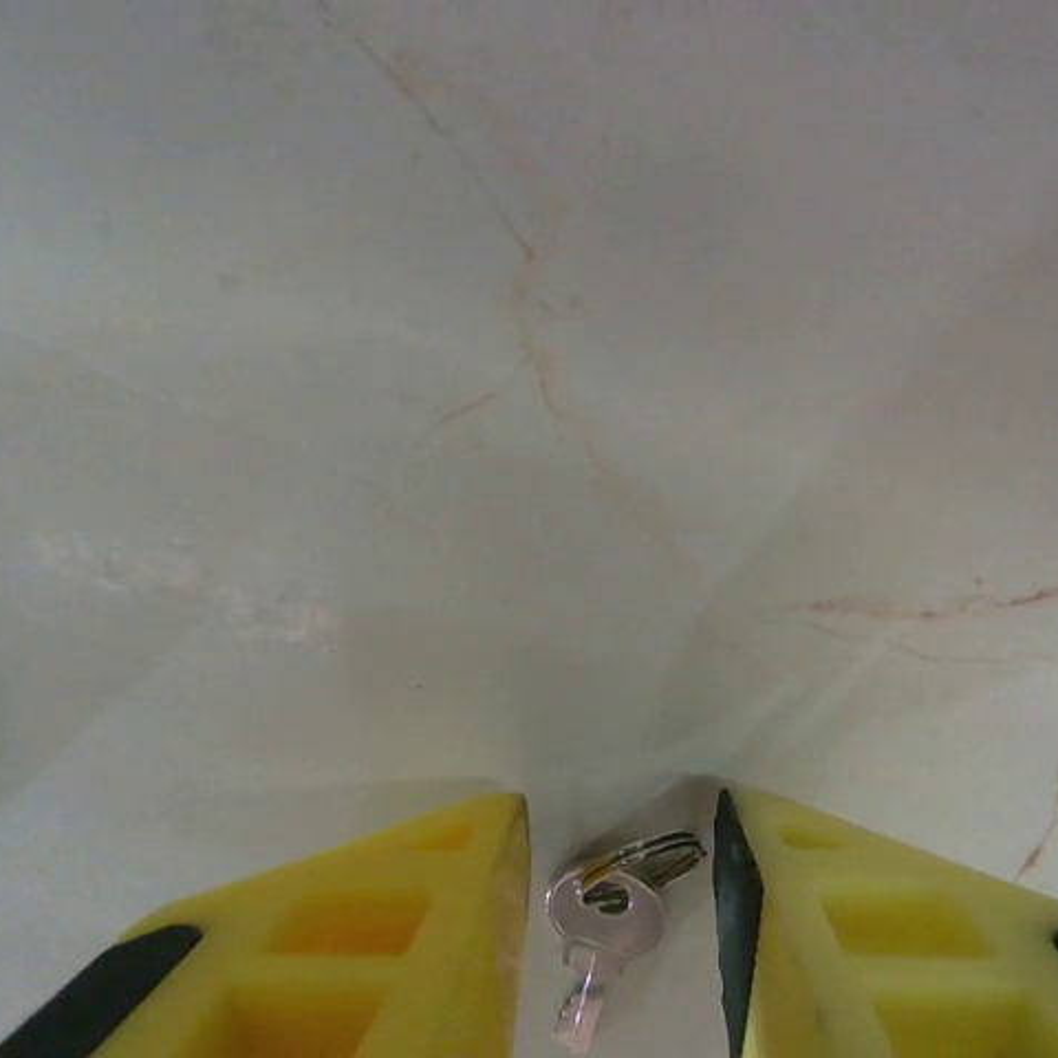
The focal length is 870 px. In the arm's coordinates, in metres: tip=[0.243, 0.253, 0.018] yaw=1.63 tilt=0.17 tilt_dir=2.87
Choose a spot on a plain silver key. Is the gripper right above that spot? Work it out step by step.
Plain silver key: at (622, 926)
Spot straight below the gripper: (625, 815)
Offset right in the image ≈ 0.000 m
Offset up in the image ≈ -0.015 m
Image right, in the arm's axes = (cos(yaw), sin(yaw)) = (cos(1.63), sin(1.63)) = (-0.059, 0.998)
Image up, in the arm's axes = (-sin(yaw), cos(yaw)) = (-0.998, -0.059)
Move = offset right · image right + offset up · image up = 0.000 · (-0.059, 0.998) + (-0.015) · (-0.998, -0.059) = (0.015, 0.001) m
Goal = tip + move = (0.243, 0.253) + (0.015, 0.001) = (0.258, 0.254) m
Length of the move = √(0.015² + 0.001²) = 0.015 m
Lined up (within 0.02 m)? 0.015 < 0.02, so yes
